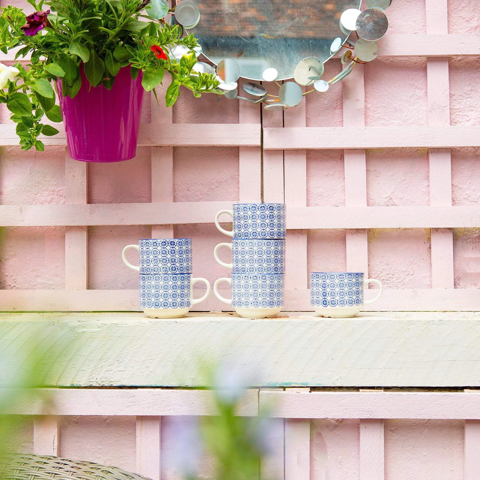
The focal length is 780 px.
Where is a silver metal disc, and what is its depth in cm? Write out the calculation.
Position in the image: (372, 24)
Edges: (362, 37), (382, 11)
Apparent size = √((382 - 362)² + (37 - 11)²) = 33 px
Physical size ≈ 5.7 cm
Distance = focal length × physical size / apparent size = 780 × 5.7 / 33 = 134.7 cm
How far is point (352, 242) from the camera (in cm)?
142.7
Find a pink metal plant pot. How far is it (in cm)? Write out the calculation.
Position in the image: (103, 119)
Edges: (79, 159), (129, 67)
Apparent size = √((129 - 79)² + (159 - 67)²) = 105 px
Physical size ≈ 17.3 cm
Distance = focal length × physical size / apparent size = 780 × 17.3 / 105 = 128.5 cm
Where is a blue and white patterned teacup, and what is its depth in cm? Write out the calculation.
Position in the image: (339, 292)
Edges: (310, 292), (381, 292)
Apparent size = 381 - 310 = 71 px
Physical size ≈ 11.7 cm
Distance = focal length × physical size / apparent size = 780 × 11.7 / 71 = 128.5 cm
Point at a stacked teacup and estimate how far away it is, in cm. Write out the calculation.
Position in the image: (255, 259)
Edges: (254, 317), (255, 203)
Apparent size = √((255 - 254)² + (317 - 203)²) = 114 px
Physical size ≈ 19.0 cm
Distance = focal length × physical size / apparent size = 780 × 19.0 / 114 = 130.0 cm
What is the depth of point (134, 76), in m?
1.264
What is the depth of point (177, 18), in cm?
136.7
